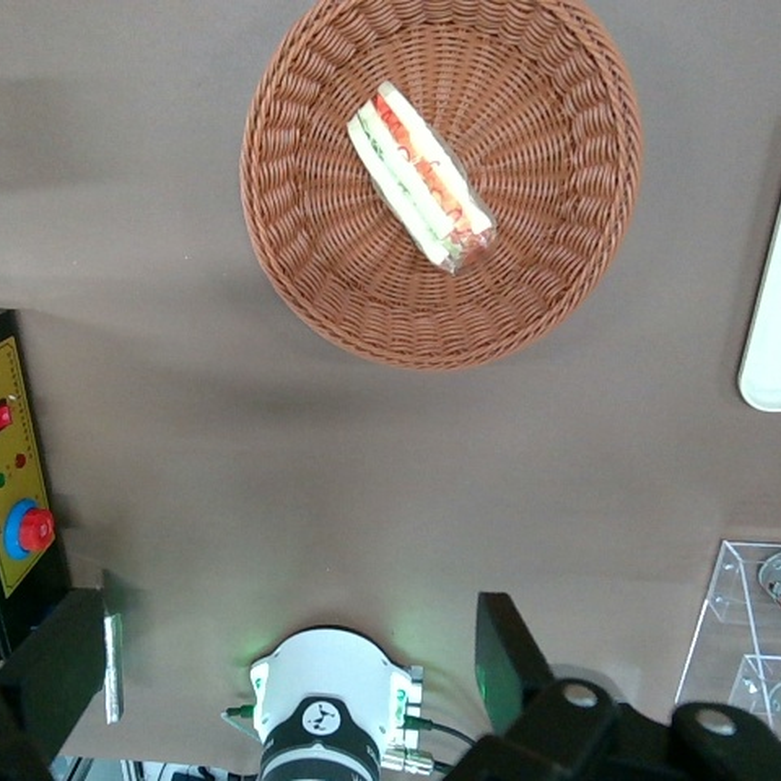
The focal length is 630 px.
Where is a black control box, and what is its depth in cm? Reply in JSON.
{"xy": [7, 472], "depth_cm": 57.9}
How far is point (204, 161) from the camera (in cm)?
52.5
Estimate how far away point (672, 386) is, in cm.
57.1
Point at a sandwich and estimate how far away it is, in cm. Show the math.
Pixel: (420, 176)
Endpoints: (386, 200), (449, 155)
Size in the image = √((449 − 386)² + (200 − 155)²) = 77 px
Actual size ≈ 5.1 cm
Distance = focal length × actual size / size in the image = 630 × 5.1 / 77 = 41.7 cm
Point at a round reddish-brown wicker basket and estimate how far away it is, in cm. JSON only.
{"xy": [306, 277], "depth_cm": 52.0}
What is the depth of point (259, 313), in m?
0.575
